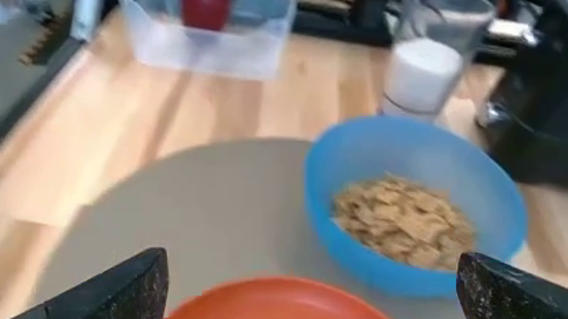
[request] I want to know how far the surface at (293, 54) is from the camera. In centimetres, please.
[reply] about 62.8 centimetres
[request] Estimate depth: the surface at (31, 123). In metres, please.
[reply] about 0.448 metres
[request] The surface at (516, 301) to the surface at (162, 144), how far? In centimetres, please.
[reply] about 40.5 centimetres
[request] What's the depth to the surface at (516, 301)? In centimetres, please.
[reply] about 8.3 centimetres
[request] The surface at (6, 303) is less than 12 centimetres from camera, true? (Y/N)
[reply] N
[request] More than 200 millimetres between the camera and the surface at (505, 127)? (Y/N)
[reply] Y
